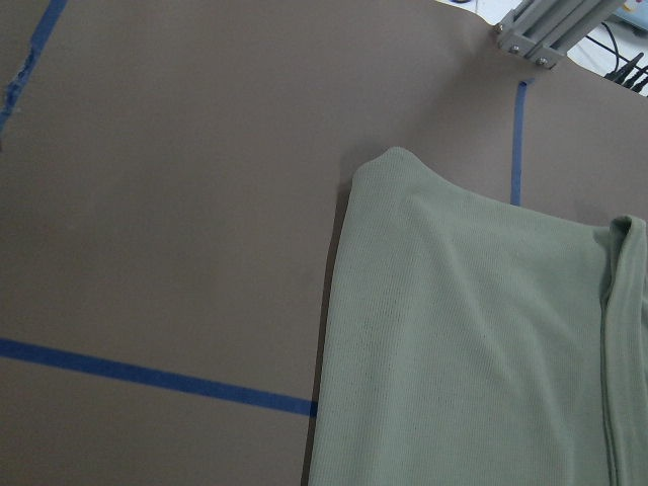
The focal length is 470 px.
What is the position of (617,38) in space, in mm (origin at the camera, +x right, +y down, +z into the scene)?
(434, -307, 694)

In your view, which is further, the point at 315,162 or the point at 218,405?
the point at 315,162

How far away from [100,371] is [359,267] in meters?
0.182

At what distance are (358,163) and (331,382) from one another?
171 mm

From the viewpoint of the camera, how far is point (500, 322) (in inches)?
14.70

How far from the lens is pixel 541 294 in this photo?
396 millimetres

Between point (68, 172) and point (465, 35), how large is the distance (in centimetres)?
37.5

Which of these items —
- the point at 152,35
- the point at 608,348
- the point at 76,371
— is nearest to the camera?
the point at 76,371

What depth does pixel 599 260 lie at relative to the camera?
0.428m

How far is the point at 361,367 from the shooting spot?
325 mm

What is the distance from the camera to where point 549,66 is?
47.7 cm

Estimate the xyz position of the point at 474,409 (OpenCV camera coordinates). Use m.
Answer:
(0.109, 0.119, 0.343)

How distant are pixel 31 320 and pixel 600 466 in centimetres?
41.5

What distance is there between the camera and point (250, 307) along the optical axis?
31.5 cm

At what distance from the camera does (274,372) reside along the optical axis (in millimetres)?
308

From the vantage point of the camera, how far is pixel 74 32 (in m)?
0.336

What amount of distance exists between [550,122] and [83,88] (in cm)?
41.2

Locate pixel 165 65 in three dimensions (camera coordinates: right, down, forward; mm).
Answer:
(-118, -134, 350)

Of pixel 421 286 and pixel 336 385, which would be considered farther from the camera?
pixel 421 286

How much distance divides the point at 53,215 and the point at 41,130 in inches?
2.38

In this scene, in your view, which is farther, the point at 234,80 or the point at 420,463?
the point at 234,80

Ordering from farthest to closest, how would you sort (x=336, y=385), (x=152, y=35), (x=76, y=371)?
(x=152, y=35), (x=336, y=385), (x=76, y=371)

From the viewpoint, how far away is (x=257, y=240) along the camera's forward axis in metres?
0.331
